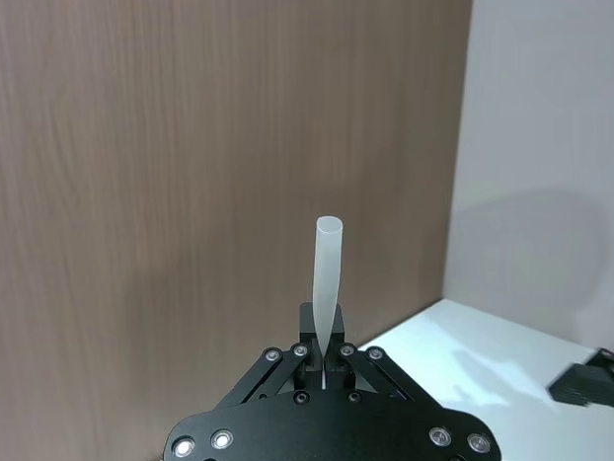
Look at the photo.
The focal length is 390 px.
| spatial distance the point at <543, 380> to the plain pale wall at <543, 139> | 37.5 cm |
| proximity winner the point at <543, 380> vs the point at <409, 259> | the point at <543, 380> |
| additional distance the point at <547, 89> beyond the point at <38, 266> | 29.2 cm |
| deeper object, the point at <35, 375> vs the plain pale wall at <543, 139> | the plain pale wall at <543, 139> |
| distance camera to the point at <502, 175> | 69.0 cm |
